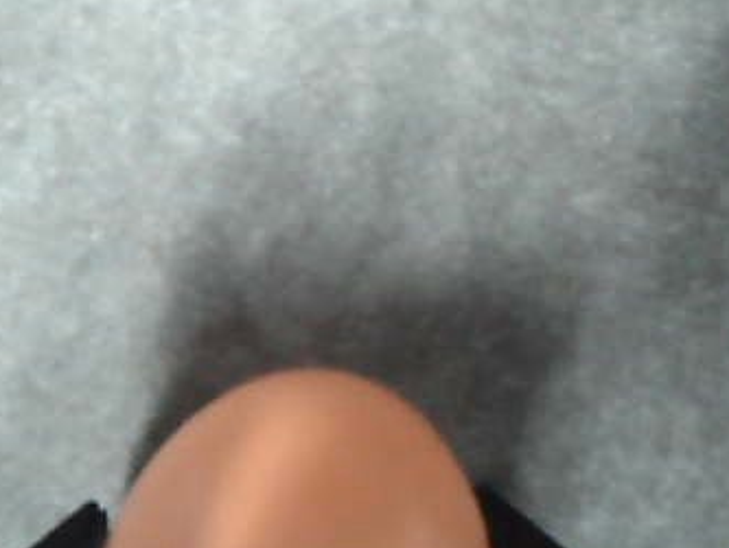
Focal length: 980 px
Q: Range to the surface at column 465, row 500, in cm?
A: 9.9
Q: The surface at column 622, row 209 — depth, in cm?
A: 12.2
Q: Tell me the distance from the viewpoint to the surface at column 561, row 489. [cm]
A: 12.3
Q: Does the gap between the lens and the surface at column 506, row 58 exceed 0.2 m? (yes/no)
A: no
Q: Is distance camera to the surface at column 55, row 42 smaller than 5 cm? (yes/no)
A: no
